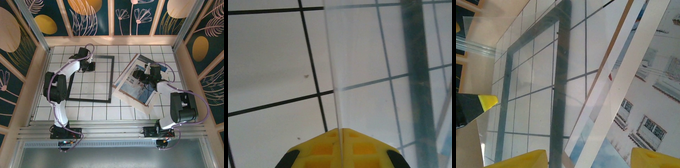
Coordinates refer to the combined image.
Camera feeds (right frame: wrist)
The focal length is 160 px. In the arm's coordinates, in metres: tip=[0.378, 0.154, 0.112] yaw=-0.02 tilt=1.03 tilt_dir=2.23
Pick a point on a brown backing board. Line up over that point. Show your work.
Brown backing board: at (610, 46)
Where the gripper would land: (658, 149)
Gap right in the image ~ -0.046 m
Gap up in the image ~ 0.136 m
Image right, in the arm's axes = (cos(yaw), sin(yaw)) = (cos(-0.02), sin(-0.02)) = (1.000, -0.020)
Image up, in the arm's axes = (-sin(yaw), cos(yaw)) = (0.020, 1.000)
Move = gap right * image right + gap up * image up = -0.046 * (1.000, -0.020) + 0.136 * (0.020, 1.000) = (-0.043, 0.137) m
New position = tip + move = (0.378, 0.154) + (-0.043, 0.137) = (0.335, 0.291) m
Distance to move = sqrt((-0.043)**2 + 0.137**2) = 0.144 m
Lined up to begin with (within 0.02 m)? 0.144 >= 0.02, so no
